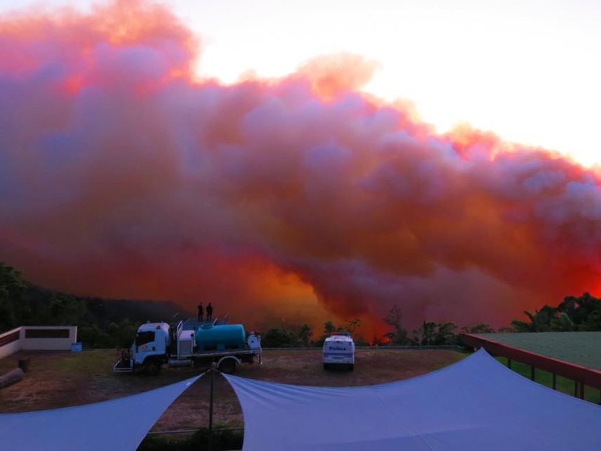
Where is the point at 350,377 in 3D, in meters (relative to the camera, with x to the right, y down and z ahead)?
(2.25, 6.81, 22.78)

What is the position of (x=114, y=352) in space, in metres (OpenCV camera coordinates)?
(-10.91, 7.46, 29.83)

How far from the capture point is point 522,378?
33.7ft

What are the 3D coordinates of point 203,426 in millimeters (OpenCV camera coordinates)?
(-2946, 6133, 15492)

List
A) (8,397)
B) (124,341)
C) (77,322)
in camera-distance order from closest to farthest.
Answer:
(8,397) → (124,341) → (77,322)

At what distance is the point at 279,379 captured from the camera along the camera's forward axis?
878 inches

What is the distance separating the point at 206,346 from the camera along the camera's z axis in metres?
23.2

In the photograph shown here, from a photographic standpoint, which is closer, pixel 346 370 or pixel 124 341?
pixel 346 370

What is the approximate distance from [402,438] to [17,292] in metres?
36.7

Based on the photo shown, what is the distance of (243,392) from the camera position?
32.0ft

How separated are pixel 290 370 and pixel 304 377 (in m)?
1.68

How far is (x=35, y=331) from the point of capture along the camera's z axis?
30.3 metres

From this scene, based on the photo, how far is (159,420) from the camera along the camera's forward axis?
54.0 ft

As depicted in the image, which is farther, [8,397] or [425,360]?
[425,360]

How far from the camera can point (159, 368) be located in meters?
23.0

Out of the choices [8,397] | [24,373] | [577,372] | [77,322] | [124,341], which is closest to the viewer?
[577,372]

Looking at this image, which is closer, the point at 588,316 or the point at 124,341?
the point at 124,341

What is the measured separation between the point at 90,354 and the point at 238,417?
15.9 m

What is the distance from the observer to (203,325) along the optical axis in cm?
2388

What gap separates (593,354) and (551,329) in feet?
62.9

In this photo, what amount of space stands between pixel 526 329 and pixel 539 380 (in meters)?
18.6

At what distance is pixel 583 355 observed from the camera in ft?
45.7

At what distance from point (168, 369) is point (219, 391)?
528 cm
